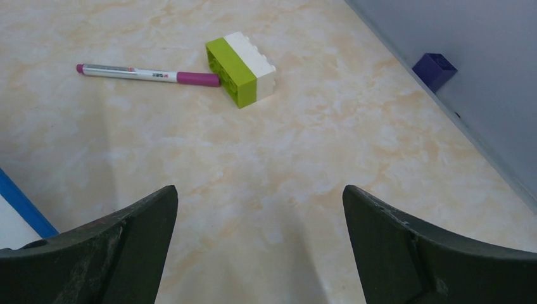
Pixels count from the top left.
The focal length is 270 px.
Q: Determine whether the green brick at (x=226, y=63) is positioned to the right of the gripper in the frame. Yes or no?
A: No
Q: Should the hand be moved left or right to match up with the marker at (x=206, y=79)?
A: Left
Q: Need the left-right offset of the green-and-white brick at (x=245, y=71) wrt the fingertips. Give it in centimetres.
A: 1.7 centimetres left
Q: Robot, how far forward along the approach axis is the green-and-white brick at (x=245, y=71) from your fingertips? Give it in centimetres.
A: 13.5 centimetres
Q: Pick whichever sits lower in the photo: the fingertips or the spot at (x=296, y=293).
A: The spot at (x=296, y=293)
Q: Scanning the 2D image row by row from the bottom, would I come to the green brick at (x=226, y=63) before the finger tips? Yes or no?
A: No
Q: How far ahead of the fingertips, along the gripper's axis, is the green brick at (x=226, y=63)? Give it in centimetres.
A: 14.3 centimetres
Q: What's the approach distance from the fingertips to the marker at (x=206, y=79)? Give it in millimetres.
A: 148 millimetres
